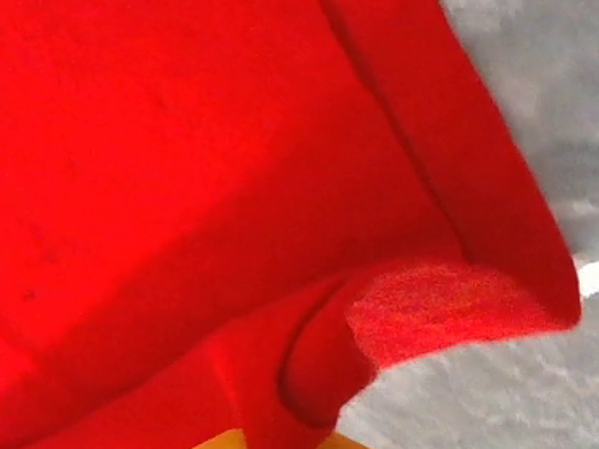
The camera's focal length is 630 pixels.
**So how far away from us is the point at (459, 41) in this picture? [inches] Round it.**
Depth: 5 inches.

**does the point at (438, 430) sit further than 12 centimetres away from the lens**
Yes

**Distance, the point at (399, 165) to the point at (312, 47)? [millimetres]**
My estimate is 30 millimetres.

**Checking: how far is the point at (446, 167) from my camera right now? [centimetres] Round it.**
Estimated at 13 centimetres.

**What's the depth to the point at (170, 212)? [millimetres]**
Somewhere near 157 millimetres.

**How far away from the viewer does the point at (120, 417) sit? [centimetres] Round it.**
About 19 centimetres from the camera.

